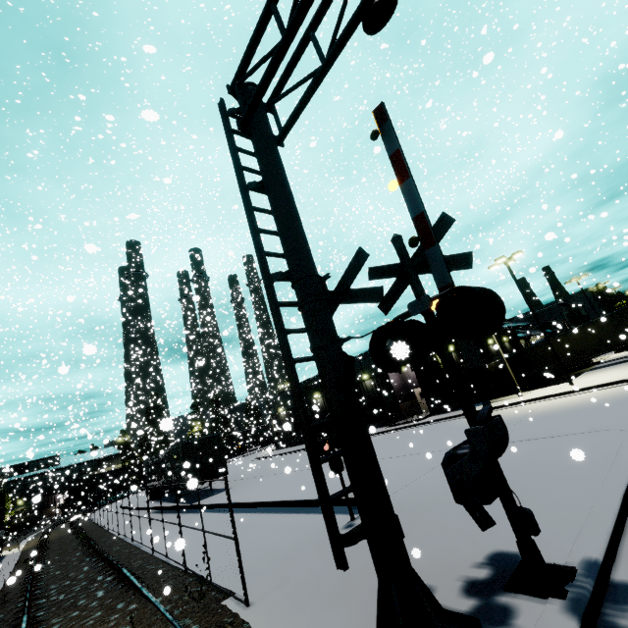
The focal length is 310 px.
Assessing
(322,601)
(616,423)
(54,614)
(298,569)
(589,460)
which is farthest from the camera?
(616,423)

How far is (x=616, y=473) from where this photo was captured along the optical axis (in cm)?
616

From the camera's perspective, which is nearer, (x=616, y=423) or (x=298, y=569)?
(x=298, y=569)

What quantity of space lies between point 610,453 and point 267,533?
9.71 m

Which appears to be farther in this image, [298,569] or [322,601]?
[298,569]

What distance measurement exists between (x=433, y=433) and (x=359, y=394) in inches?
607

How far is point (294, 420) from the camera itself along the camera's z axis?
4503cm

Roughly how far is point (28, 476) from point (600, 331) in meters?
84.0

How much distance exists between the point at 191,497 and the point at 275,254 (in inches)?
923

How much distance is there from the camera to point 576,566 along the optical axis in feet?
12.9

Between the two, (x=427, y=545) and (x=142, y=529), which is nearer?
(x=427, y=545)

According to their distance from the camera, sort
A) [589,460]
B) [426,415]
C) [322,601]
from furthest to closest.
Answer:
[426,415], [589,460], [322,601]

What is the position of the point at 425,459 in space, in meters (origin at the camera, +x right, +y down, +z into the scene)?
(4.39, 5.74, 12.37)

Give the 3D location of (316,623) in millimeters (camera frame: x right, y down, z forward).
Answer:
(34, 4344, 4406)

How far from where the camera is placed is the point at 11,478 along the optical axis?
5519 centimetres

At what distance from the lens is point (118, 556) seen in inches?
458

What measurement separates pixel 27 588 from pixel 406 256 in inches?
604

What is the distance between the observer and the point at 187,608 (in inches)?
229

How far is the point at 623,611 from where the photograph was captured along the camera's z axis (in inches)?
133

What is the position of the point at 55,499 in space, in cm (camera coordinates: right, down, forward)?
(-4732, 3403, 5747)

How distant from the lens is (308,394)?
14.4 ft

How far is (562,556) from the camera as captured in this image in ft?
13.9

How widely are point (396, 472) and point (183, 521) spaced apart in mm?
12632
